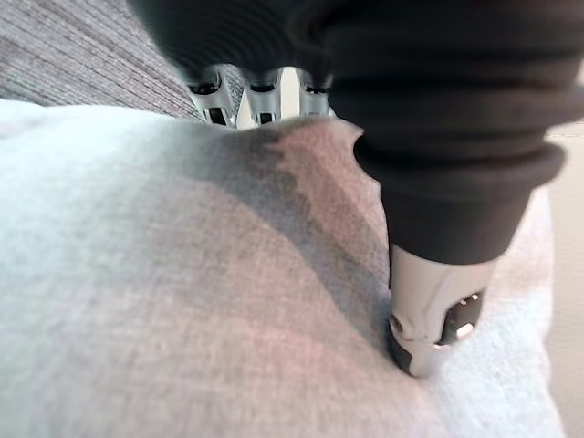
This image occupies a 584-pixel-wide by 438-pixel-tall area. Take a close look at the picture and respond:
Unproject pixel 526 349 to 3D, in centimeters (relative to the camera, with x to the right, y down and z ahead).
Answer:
(9.3, 5.1, 11.3)

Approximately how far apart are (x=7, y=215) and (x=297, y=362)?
3.80 inches

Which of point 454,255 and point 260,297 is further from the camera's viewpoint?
point 260,297

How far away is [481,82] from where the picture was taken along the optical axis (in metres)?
0.046

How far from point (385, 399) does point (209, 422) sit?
0.052 metres

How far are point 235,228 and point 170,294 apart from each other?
2.8 cm

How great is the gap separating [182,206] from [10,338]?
0.171 ft

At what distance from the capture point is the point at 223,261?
0.087m

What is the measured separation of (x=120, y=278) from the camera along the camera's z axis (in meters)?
0.076

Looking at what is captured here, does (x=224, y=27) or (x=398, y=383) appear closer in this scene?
(x=224, y=27)

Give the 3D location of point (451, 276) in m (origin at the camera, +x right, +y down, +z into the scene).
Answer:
(0.037, 0.012, 0.068)

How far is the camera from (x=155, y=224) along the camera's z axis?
0.287 ft

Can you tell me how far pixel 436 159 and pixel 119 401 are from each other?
0.275 feet

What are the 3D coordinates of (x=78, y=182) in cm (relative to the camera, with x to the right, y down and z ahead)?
(-7.2, -1.4, 9.0)

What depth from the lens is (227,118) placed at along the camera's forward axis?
14.1cm

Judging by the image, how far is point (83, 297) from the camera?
0.071 meters

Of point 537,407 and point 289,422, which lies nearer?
point 289,422

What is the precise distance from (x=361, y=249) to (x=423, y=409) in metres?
0.054

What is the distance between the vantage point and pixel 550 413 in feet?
0.338

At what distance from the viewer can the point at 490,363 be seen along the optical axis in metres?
0.105

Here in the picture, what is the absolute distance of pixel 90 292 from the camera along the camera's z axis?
0.072 meters
